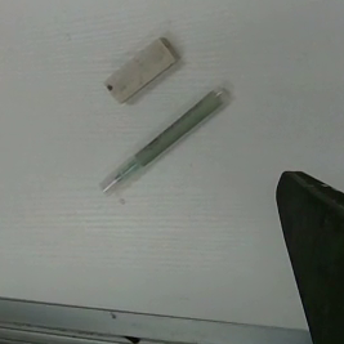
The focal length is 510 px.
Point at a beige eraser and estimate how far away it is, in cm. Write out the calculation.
Location: (142, 70)
Opposite edges: (112, 94), (172, 46)
Size in the image = √((172 - 112)² + (94 - 46)²) = 77 px
Physical size ≈ 5.5 cm
Distance = focal length × physical size / size in the image = 510 × 5.5 / 77 = 36.4 cm
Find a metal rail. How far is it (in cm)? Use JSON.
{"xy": [129, 325], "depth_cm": 42.4}
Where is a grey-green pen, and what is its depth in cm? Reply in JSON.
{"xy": [168, 141], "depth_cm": 36.1}
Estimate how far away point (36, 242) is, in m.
0.425
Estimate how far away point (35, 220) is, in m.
0.421
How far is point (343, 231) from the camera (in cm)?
10.2
